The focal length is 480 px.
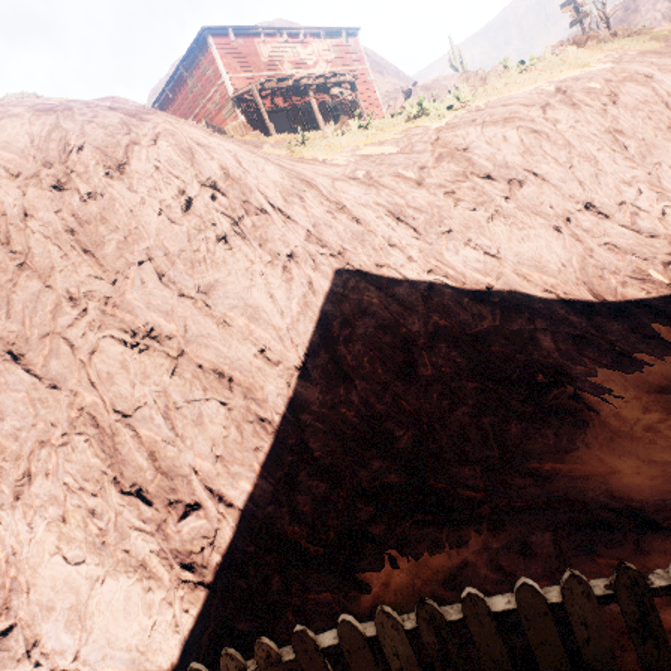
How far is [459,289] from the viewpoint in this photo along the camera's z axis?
22.2 feet

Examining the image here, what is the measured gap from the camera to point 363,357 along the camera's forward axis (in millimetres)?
5915

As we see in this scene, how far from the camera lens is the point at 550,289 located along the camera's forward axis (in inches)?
276

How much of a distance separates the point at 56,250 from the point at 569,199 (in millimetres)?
7689

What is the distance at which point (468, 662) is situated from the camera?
10.6ft

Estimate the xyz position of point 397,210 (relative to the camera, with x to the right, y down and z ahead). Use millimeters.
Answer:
(972, -1945, 7461)

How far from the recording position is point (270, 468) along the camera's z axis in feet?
16.7

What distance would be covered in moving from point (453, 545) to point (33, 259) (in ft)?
19.9

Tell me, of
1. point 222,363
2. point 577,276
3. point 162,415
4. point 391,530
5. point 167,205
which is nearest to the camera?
point 391,530

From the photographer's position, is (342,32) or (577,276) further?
(342,32)

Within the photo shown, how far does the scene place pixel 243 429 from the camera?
5.32 m

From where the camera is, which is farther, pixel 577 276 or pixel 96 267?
pixel 577 276

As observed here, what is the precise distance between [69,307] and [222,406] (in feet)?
7.66

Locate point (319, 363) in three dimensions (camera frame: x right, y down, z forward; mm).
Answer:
(-188, 338, 5833)

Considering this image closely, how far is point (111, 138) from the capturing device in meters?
7.09

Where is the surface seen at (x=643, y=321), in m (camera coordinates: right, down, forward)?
(4.30, -0.20, 6.62)

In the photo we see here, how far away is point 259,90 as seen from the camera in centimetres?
2229

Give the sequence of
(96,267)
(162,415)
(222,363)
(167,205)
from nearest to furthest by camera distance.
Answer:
(162,415)
(222,363)
(96,267)
(167,205)

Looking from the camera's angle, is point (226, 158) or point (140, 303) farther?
point (226, 158)

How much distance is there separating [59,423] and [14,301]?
6.10ft

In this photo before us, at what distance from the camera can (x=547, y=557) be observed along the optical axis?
3.83m

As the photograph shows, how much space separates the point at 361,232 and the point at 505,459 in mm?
3746

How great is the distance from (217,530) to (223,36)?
79.3ft
